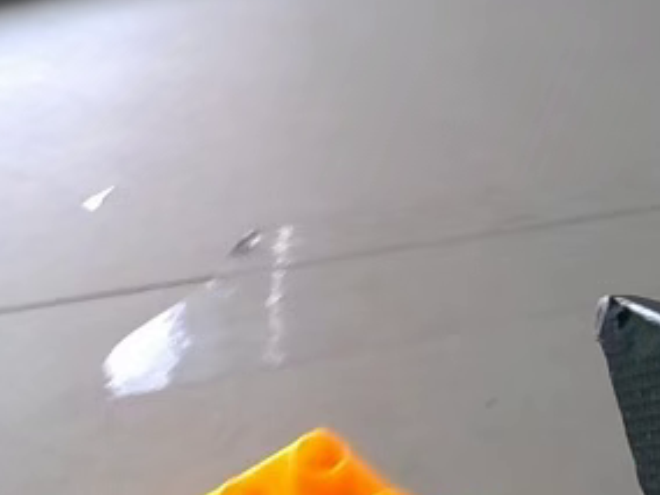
Between pixel (x=98, y=207) and pixel (x=31, y=54), the more distant from the lens is pixel (x=31, y=54).
In camera coordinates, pixel (x=442, y=412) has a depth of 0.202 m.
The extra depth of pixel (x=54, y=1) over pixel (x=651, y=475) is 0.322 m.
In camera coordinates, pixel (x=135, y=300) has a depth of 0.229 m.
Pixel (x=108, y=352) sits 0.212 m from the camera.
